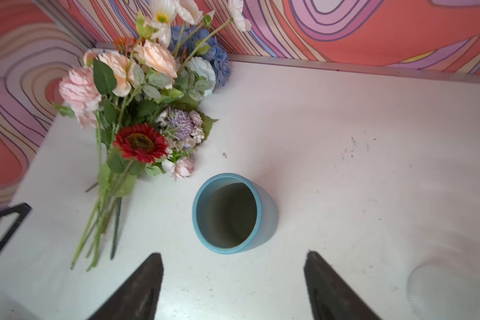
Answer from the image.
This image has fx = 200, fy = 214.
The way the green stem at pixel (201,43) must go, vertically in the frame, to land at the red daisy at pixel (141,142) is down.
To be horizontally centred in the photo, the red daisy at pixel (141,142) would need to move right.
